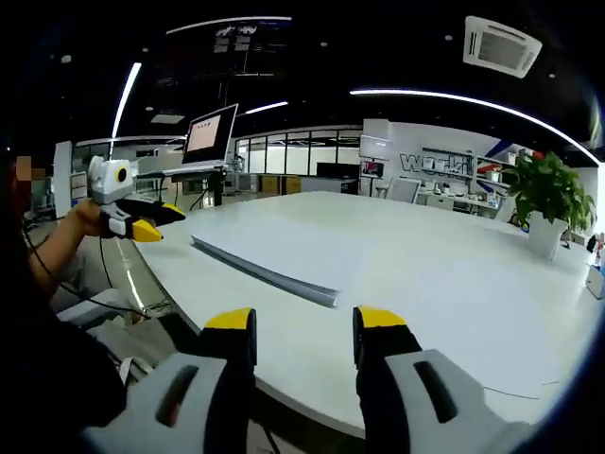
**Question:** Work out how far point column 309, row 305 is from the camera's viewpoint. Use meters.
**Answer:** About 0.198 m from the camera.

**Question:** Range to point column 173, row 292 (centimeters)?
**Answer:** Somewhere near 19.1 cm.

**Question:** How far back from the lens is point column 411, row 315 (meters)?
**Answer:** About 0.174 m from the camera.

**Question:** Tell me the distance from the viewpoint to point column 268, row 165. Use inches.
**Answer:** That's 231.3 in.

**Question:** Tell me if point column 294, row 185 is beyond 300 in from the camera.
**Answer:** no

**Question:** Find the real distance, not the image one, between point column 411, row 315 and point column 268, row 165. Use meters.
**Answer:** Around 6.116 m.

